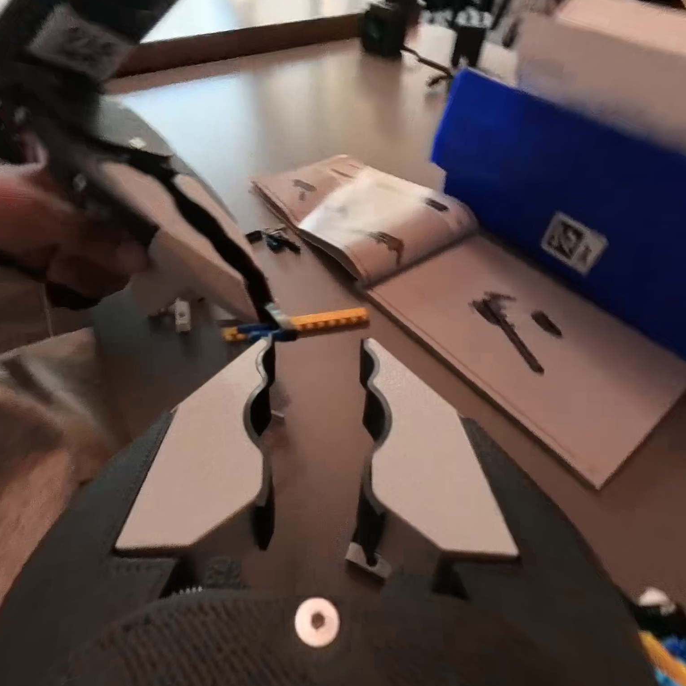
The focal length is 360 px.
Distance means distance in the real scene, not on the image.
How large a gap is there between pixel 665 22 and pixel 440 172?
19.9cm

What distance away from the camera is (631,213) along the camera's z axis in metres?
0.24

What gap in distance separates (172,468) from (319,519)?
0.12m

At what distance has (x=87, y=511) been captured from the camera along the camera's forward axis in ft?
0.21

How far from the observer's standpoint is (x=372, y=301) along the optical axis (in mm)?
277

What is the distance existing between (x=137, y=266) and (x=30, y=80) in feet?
0.29

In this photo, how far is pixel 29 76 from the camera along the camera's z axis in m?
0.17

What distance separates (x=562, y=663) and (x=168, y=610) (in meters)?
0.06

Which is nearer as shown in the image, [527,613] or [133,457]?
[527,613]

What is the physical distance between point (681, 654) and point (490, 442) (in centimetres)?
10.1

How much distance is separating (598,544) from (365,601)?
7.33 inches

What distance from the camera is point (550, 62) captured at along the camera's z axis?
0.828ft

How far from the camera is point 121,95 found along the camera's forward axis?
516 mm

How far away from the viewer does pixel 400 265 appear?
29.3cm

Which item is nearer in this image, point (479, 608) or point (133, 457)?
point (479, 608)

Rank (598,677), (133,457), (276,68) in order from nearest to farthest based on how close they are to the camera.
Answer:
(598,677)
(133,457)
(276,68)

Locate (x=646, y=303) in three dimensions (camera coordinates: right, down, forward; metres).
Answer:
(0.201, -0.024, 0.259)

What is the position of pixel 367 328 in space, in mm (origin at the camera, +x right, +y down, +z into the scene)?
(16, -9, 261)

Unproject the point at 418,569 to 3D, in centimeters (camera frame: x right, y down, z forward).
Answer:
(1.3, 4.1, 6.3)

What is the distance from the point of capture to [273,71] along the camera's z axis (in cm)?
59.4

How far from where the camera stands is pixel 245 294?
0.19 metres

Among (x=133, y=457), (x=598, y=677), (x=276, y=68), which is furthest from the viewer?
(x=276, y=68)
